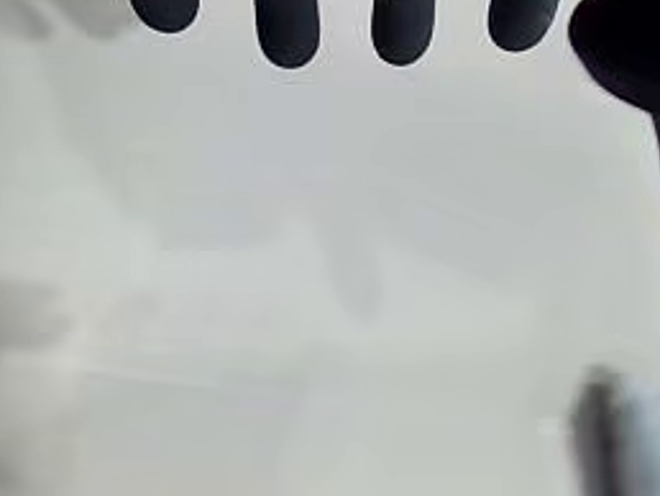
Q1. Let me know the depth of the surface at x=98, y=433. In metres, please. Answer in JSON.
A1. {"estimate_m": 0.226}

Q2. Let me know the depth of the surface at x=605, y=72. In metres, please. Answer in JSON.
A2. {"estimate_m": 0.063}

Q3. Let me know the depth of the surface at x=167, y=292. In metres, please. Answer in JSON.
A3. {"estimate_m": 0.235}

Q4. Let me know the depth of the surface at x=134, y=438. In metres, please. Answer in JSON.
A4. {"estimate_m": 0.233}

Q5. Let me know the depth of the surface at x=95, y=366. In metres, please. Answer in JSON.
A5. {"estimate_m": 0.225}

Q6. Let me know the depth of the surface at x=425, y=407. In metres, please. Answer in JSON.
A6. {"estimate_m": 0.308}

